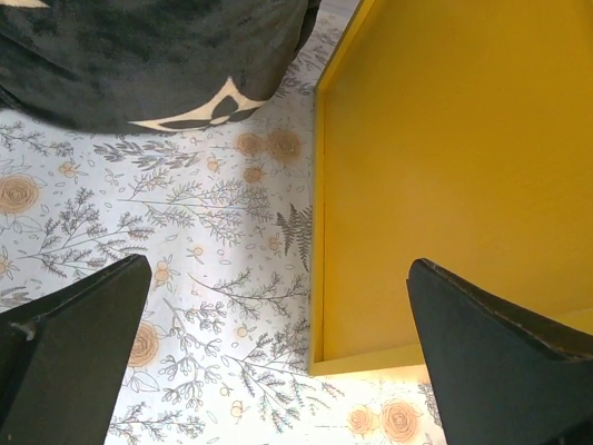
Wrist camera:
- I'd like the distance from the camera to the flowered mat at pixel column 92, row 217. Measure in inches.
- The camera is 16.1 in from the flowered mat at pixel column 92, row 217.
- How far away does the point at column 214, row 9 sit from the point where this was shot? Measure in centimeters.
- Approximately 31.9 cm.
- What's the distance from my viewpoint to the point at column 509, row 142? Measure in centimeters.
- The point at column 509, row 142 sits about 20.8 cm away.
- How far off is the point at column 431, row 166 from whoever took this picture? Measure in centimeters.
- The camera is 27.8 cm from the point at column 431, row 166.
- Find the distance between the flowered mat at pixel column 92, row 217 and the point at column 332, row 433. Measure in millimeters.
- It's about 304 mm.
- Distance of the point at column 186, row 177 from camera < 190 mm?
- No
